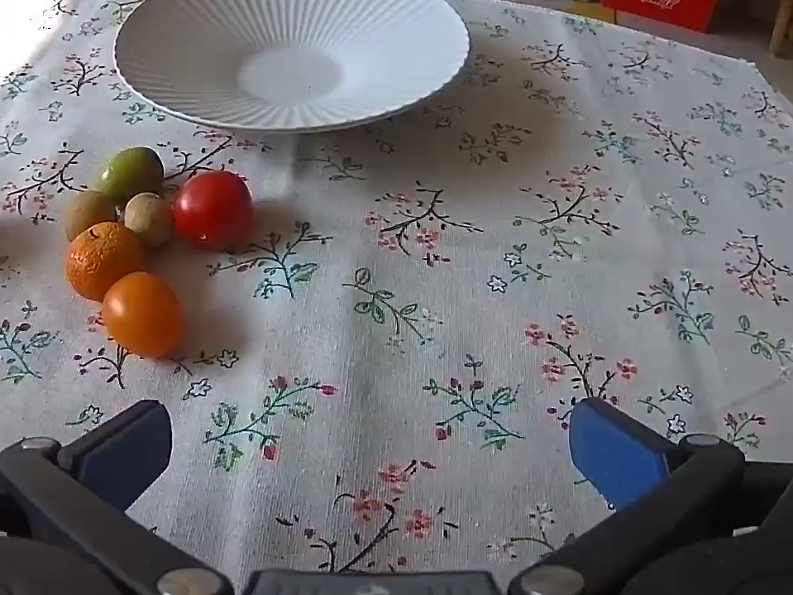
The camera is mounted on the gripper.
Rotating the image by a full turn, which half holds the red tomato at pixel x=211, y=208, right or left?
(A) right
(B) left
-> B
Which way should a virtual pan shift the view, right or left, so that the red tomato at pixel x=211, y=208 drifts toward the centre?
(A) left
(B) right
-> A
